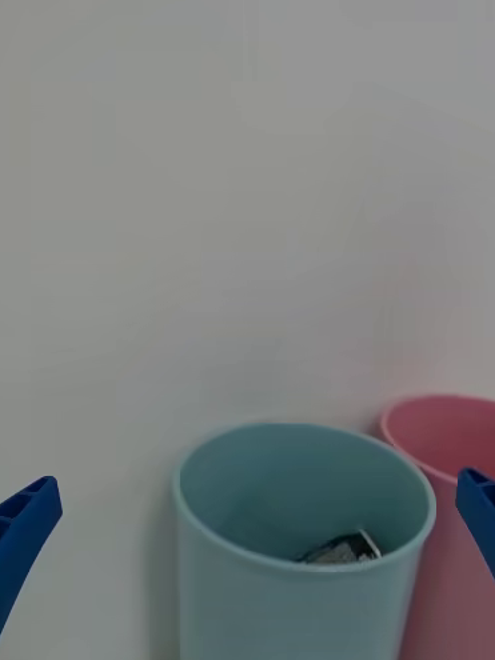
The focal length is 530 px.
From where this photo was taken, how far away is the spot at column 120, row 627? 40.5 centimeters
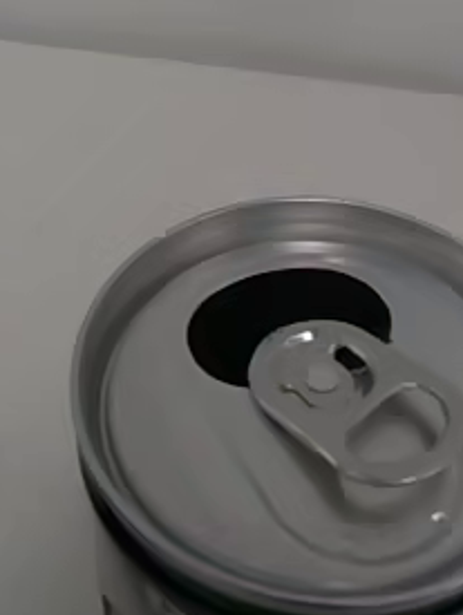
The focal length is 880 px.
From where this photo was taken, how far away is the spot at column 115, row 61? 32.4 centimeters
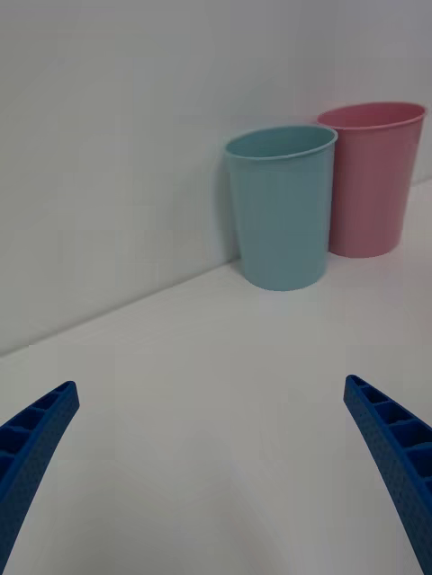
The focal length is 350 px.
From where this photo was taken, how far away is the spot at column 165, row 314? 58.9 centimeters
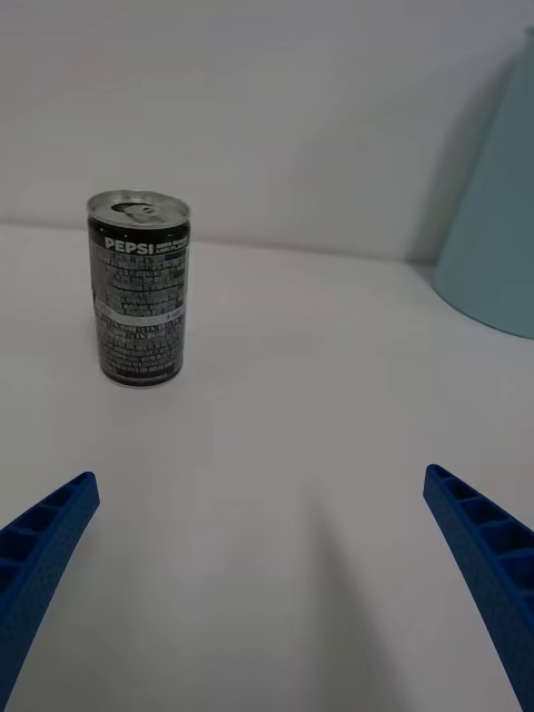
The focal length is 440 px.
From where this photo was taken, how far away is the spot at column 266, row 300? 38.1 centimeters
